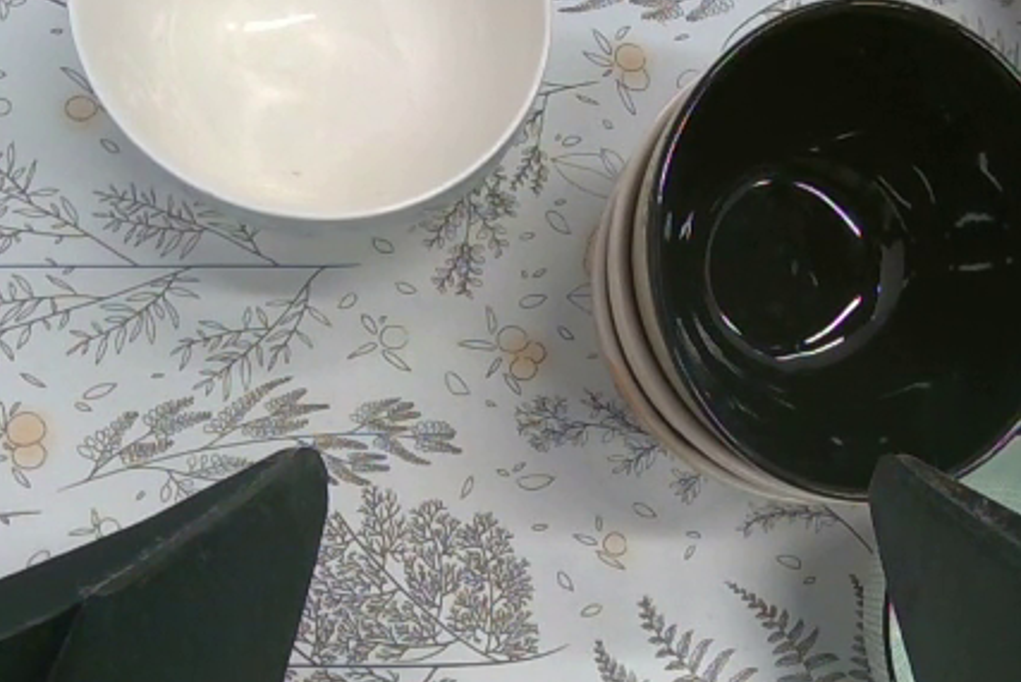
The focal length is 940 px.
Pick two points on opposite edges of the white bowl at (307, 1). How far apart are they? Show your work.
Actual size: about 11.7 cm
Edge pixels: (68, 7), (548, 7)
Size in the image = 548 - 68 = 480 px
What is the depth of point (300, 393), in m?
0.282
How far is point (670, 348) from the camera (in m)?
0.198
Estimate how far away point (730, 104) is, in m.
0.215
